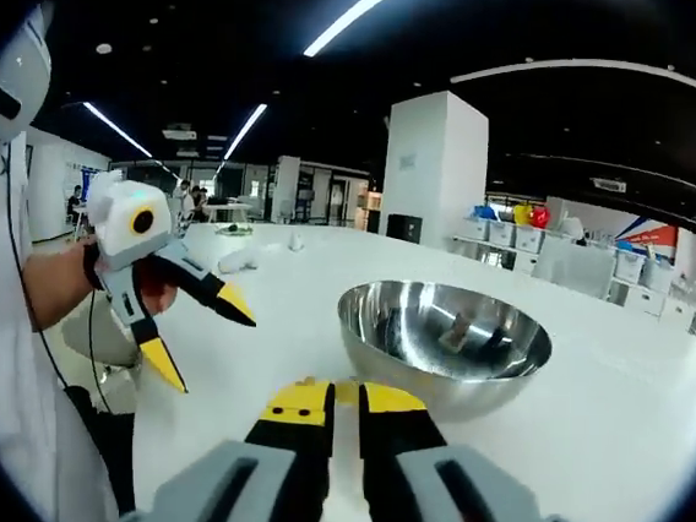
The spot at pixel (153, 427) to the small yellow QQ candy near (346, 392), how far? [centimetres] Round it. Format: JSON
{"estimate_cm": 17}
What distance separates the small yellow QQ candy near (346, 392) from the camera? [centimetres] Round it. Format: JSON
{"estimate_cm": 11}
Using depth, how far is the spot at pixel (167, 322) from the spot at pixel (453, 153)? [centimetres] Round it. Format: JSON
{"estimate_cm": 309}
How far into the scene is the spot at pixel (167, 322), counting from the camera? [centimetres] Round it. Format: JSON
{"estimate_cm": 29}
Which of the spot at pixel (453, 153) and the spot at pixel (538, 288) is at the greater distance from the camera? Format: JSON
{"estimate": "spot at pixel (453, 153)"}
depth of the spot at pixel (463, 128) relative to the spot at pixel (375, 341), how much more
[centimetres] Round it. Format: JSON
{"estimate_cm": 243}
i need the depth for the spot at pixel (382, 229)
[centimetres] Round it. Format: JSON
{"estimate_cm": 343}
